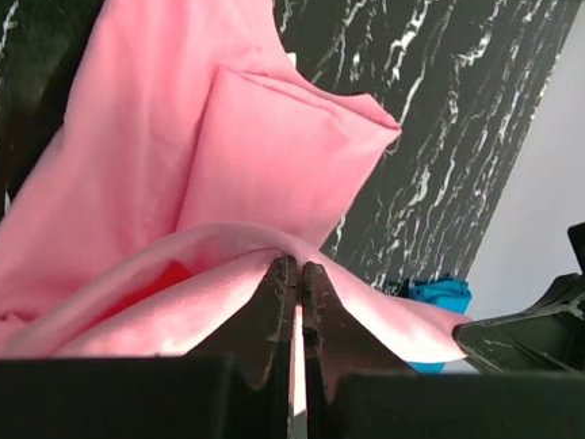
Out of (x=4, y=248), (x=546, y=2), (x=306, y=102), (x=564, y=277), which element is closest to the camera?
(x=4, y=248)

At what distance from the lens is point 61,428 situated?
0.03m

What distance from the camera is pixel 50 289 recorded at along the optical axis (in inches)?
9.69

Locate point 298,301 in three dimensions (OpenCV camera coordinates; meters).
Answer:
(0.001, 0.018, 0.114)

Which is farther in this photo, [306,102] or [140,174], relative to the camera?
[306,102]

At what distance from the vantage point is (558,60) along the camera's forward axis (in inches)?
27.17

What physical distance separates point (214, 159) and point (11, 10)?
11.5 centimetres

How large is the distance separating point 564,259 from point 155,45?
26.07 inches

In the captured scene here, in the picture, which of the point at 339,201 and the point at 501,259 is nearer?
the point at 339,201

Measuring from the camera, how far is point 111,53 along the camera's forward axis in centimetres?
22.7

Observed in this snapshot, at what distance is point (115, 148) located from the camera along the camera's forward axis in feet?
0.79

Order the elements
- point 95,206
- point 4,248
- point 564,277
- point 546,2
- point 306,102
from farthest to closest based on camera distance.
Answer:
point 546,2, point 564,277, point 306,102, point 95,206, point 4,248

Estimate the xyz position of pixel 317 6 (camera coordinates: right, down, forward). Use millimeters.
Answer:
(15, -128, 313)

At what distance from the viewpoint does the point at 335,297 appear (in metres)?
0.11

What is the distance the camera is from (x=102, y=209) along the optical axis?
24.9cm

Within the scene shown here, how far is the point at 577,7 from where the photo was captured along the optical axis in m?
0.66

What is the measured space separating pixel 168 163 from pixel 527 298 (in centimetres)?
63.5

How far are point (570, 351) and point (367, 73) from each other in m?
0.23

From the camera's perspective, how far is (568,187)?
0.72m

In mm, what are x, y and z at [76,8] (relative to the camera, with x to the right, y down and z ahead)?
(-87, -85, 212)

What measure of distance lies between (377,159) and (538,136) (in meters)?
0.45

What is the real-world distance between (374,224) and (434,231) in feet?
0.46
